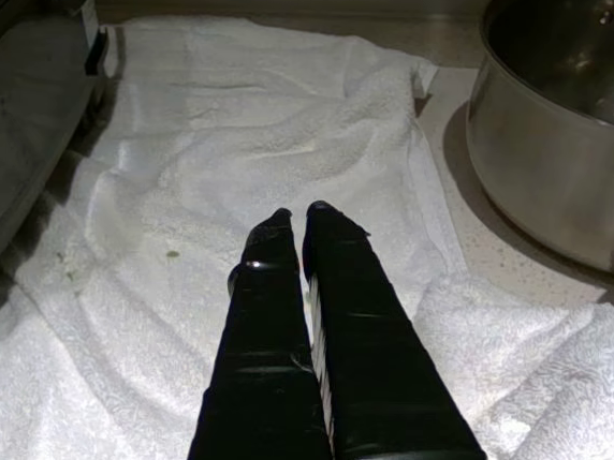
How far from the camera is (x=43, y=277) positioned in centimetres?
40.7

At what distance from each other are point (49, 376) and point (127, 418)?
5.2cm

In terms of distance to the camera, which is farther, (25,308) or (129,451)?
(25,308)

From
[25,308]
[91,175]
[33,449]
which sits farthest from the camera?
[91,175]

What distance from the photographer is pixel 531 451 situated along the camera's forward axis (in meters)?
0.274

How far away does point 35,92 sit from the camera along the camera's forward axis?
0.398 metres

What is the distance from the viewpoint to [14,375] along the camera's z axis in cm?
35.6

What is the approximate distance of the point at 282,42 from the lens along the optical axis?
62.0 cm

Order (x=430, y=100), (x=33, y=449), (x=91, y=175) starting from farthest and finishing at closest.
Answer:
(x=430, y=100)
(x=91, y=175)
(x=33, y=449)

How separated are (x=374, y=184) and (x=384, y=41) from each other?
0.199 m

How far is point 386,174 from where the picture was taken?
0.513 m

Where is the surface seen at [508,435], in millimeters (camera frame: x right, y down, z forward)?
(88, 92, 311)

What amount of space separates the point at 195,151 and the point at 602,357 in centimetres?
32.0

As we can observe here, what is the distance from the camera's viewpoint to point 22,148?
38.6cm

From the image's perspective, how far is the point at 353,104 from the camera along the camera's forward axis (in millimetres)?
562

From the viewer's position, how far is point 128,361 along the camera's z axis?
366mm

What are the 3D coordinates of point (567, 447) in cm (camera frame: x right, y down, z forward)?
(9.8, 8.3, 26.7)

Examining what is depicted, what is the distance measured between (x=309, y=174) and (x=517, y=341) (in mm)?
214

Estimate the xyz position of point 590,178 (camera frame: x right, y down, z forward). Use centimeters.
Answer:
(15.8, -2.9, 40.6)

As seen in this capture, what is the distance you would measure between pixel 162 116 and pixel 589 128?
31.1 centimetres

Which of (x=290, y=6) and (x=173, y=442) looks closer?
(x=173, y=442)

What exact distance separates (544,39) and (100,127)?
0.342 metres
